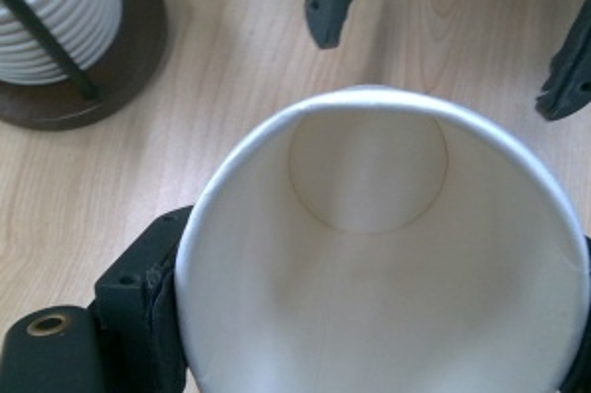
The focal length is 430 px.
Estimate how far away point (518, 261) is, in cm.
7.9
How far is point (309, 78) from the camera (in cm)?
21.6
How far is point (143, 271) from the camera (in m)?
0.066
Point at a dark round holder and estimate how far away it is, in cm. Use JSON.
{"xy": [42, 107], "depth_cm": 19.3}
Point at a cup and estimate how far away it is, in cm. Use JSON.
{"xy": [382, 277], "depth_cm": 11.3}
